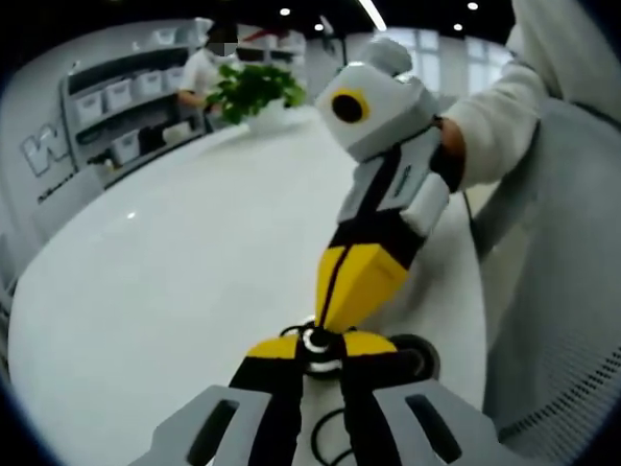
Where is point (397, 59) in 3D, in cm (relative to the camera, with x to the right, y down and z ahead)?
(5.6, -11.4, 10.4)

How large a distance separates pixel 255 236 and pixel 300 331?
14.3 cm

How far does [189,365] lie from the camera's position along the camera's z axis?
12.6 cm

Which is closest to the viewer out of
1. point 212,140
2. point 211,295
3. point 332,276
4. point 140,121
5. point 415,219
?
point 415,219

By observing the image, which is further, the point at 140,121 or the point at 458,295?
the point at 140,121

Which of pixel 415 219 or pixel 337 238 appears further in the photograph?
pixel 337 238

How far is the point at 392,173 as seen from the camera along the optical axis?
5.50 inches

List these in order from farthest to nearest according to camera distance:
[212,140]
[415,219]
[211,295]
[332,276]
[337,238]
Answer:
[212,140], [211,295], [337,238], [332,276], [415,219]

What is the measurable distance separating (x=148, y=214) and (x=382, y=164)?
41.5cm

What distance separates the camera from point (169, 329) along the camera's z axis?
0.15 meters

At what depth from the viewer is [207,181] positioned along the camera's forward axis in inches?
16.99

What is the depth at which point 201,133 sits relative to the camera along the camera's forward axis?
83.99 inches

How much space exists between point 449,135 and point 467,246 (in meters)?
0.12

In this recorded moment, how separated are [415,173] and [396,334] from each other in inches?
3.82

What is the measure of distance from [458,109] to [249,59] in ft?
11.81

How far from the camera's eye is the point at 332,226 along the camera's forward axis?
0.25m

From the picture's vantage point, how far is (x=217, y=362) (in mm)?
130

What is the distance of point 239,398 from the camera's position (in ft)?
0.18

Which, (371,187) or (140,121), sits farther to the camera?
(140,121)

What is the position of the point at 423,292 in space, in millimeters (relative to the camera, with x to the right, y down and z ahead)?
(91, 48, 159)

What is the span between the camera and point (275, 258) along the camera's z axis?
21.4 centimetres

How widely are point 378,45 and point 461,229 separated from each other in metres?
0.21

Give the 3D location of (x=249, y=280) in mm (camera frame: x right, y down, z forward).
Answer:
(-55, 43, 194)
